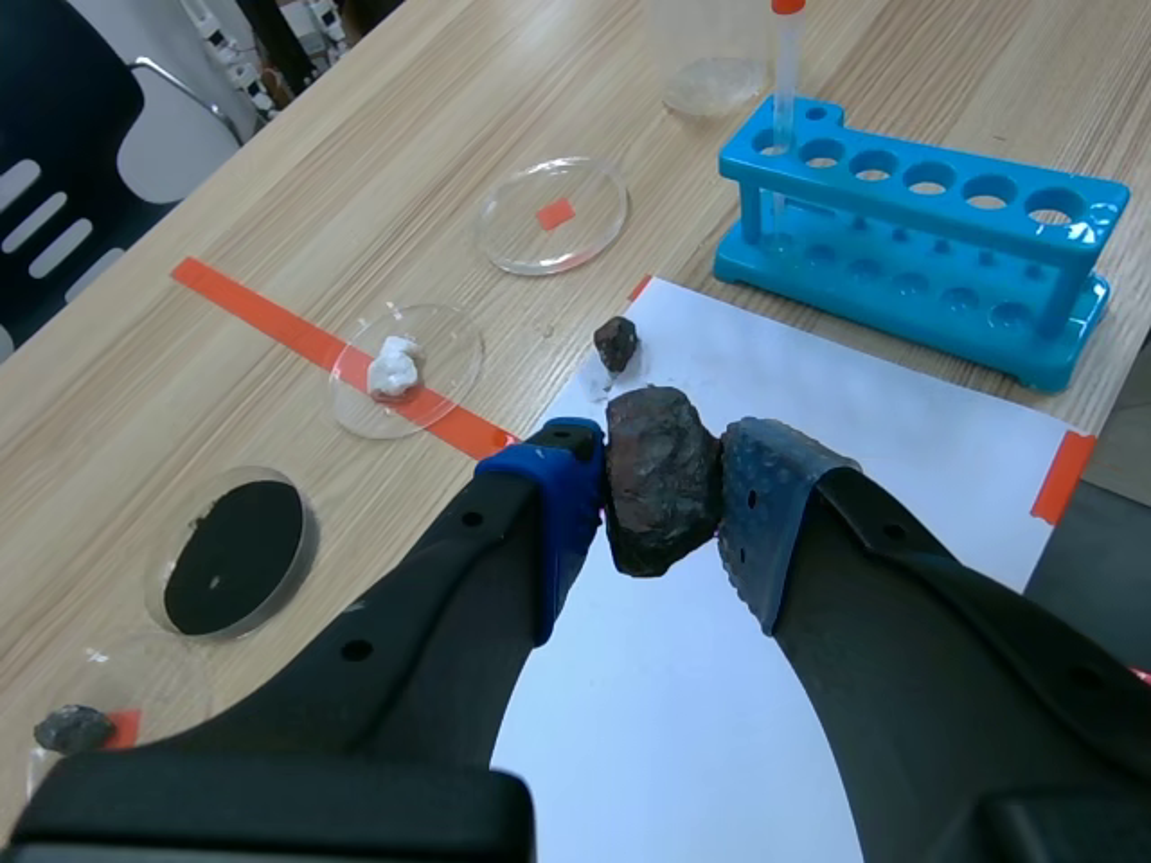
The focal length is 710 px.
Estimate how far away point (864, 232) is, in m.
0.34
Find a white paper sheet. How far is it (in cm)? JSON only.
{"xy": [660, 732], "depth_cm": 25.8}
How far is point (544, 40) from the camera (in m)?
0.52
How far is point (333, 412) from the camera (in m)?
0.38
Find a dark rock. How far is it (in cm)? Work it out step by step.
Location: (666, 466)
Endpoints: (608, 481), (720, 481)
Size in the image = 720 - 608 = 112 px
Physical size ~ 2.3 cm
Distance = focal length * physical size / size in the image = 710 * 2.3 / 112 = 14.6 cm
